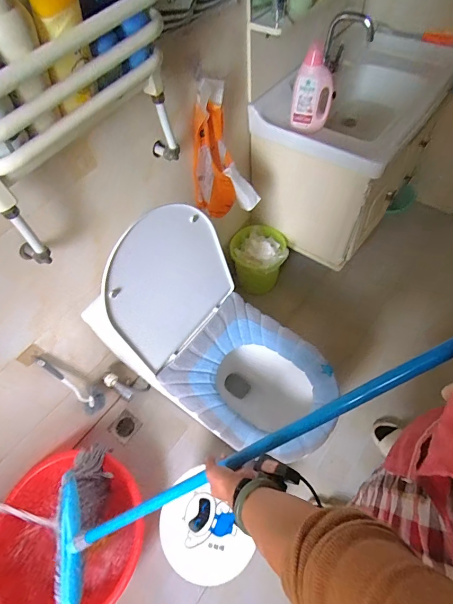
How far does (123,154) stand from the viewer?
0.800 meters

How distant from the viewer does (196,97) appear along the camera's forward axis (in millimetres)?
891

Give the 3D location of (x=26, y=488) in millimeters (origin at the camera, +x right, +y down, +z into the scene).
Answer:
(-591, 553, 1010)

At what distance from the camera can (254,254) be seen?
148.9 centimetres

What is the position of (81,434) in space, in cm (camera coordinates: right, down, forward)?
(-56.0, 51.5, 131.9)

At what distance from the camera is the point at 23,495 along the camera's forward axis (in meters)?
0.992

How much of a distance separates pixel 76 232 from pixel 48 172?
178 mm

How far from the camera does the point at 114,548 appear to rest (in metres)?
1.147

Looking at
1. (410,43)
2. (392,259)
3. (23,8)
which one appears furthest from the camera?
(392,259)

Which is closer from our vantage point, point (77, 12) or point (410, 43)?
point (77, 12)

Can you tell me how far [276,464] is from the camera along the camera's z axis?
51.1 centimetres

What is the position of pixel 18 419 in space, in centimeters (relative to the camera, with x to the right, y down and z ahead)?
(-61.9, 35.1, 101.6)

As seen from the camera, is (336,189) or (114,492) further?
(336,189)

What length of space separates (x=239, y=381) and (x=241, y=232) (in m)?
0.697

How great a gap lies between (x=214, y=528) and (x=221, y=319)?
0.590 m

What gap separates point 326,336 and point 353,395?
151.9cm

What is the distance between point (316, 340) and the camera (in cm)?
202.4

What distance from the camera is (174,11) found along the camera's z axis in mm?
649

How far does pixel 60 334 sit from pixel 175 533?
645 mm

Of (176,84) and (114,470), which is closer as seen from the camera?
(176,84)

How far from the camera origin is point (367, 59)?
4.587 feet

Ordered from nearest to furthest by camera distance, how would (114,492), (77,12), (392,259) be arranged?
(77,12)
(114,492)
(392,259)

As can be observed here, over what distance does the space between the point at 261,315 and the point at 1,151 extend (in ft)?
2.548
